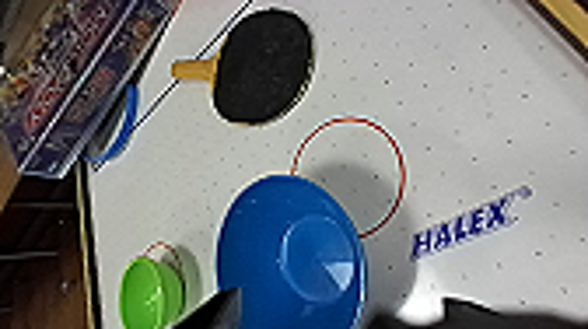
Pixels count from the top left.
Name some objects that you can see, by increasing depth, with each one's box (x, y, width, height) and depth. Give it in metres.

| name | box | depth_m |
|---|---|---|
| blue bowl | [217, 175, 151, 154] | 0.332 |
| black ping pong paddle | [172, 10, 143, 112] | 0.385 |
| green cup | [119, 256, 67, 73] | 0.467 |
| board game box | [0, 0, 178, 178] | 0.548 |

